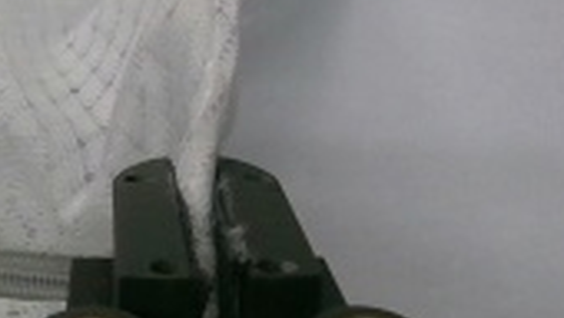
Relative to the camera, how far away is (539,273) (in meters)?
0.136

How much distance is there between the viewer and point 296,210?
14.6cm

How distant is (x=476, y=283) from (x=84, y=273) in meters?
0.075

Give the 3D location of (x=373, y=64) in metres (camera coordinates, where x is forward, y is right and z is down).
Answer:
(0.169, 0.019, -0.021)

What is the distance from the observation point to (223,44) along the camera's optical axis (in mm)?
125

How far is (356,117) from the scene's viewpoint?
6.29 inches

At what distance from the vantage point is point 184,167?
4.35 inches

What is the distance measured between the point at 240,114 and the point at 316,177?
0.024m

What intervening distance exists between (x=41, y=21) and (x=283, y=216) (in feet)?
0.371

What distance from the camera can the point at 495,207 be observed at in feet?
0.474

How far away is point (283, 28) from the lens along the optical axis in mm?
178

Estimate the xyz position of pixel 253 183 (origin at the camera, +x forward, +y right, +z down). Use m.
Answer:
(0.104, -0.004, 0.004)

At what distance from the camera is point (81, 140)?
0.156 metres

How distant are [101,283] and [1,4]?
12.0 cm

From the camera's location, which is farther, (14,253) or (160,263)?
(14,253)

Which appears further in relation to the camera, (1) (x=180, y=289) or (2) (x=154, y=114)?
(2) (x=154, y=114)

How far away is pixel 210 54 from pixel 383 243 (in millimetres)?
48

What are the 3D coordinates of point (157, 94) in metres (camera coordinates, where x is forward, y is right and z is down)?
(0.142, -0.025, -0.013)

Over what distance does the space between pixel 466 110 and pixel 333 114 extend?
0.027 meters

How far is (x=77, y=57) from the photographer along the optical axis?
169 mm
